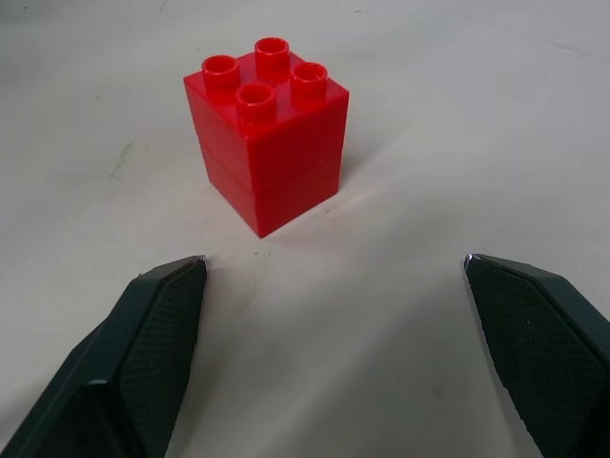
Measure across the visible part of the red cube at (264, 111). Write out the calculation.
Real span ≈ 4.6 cm
Endpoints: (230, 56), (319, 202)
Apparent span = √((319 - 230)² + (202 - 56)²) = 171 px
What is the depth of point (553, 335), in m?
0.066
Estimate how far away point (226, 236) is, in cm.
10.7
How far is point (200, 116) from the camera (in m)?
0.097
